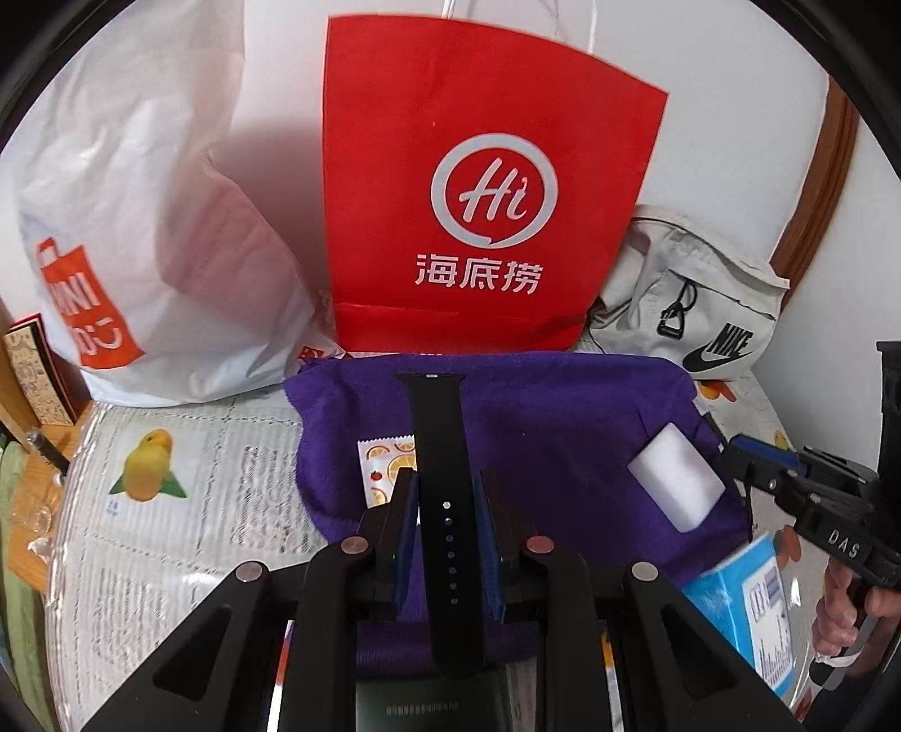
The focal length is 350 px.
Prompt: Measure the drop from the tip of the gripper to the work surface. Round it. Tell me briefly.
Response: The tool tip's height over the work surface is 10cm.

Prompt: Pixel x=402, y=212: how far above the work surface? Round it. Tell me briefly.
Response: Pixel x=402, y=212 is 13cm above the work surface.

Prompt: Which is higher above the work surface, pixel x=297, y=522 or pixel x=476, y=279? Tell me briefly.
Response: Of pixel x=297, y=522 and pixel x=476, y=279, pixel x=476, y=279 is higher.

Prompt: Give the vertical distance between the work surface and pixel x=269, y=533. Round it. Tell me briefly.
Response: Relative to the work surface, the height of pixel x=269, y=533 is 0cm.

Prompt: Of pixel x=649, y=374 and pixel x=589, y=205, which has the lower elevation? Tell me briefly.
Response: The one that's lower is pixel x=649, y=374.

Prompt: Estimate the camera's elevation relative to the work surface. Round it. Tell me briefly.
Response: The camera is 22cm above the work surface.

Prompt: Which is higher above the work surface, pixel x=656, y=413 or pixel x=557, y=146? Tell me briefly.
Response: The one that's higher is pixel x=557, y=146.

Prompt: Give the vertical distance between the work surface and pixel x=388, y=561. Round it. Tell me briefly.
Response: Measured up from the work surface, pixel x=388, y=561 is at 14cm.

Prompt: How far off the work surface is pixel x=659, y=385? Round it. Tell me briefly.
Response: Measured up from the work surface, pixel x=659, y=385 is at 3cm.

